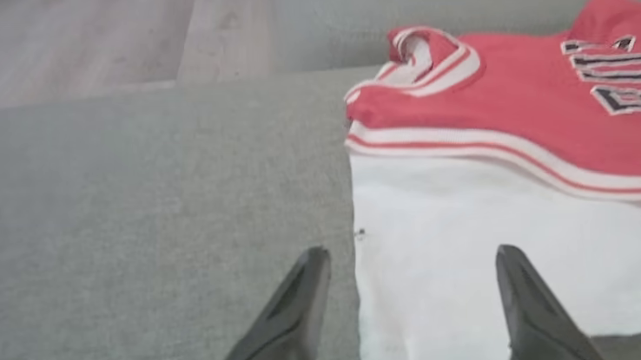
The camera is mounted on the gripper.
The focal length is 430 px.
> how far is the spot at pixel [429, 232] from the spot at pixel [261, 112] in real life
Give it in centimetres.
13.6cm
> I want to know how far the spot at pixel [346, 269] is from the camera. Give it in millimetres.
151mm
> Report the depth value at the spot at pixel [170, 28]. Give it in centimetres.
137.8cm
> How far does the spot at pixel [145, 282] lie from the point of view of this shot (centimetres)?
15.9cm
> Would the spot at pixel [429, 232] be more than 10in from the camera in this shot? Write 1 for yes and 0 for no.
0
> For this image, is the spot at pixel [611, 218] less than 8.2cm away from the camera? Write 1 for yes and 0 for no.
0
